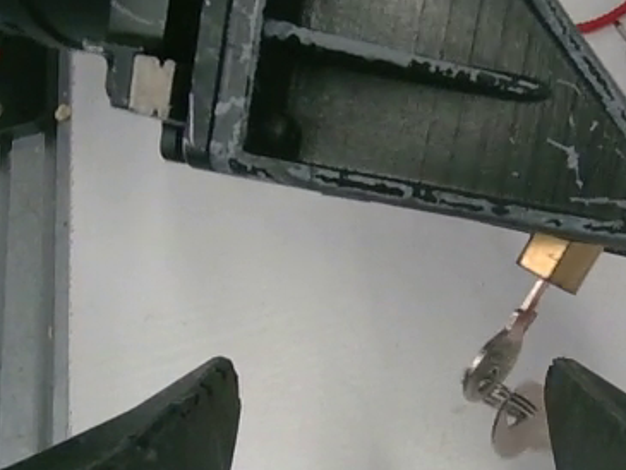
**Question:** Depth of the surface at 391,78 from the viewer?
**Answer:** about 4.5 inches

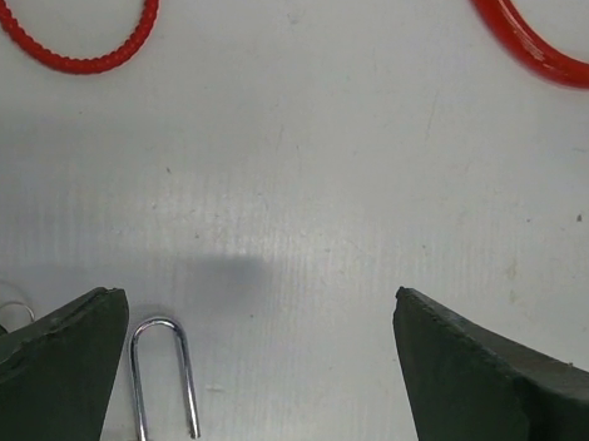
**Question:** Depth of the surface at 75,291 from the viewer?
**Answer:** about 7.0 inches

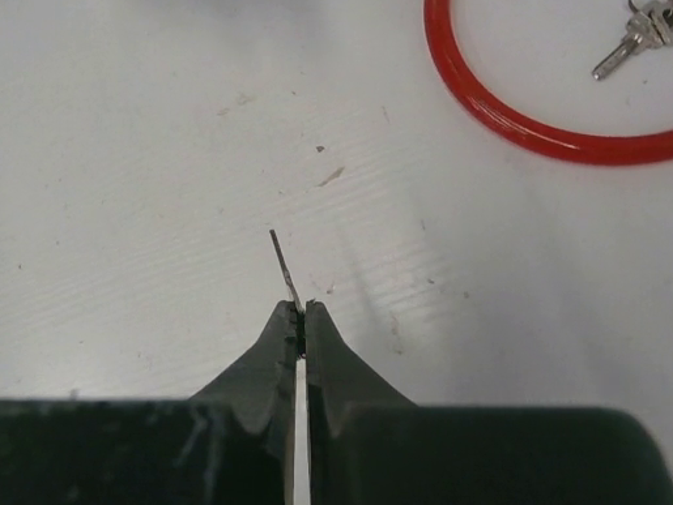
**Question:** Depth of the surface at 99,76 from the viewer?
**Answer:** about 11.7 inches

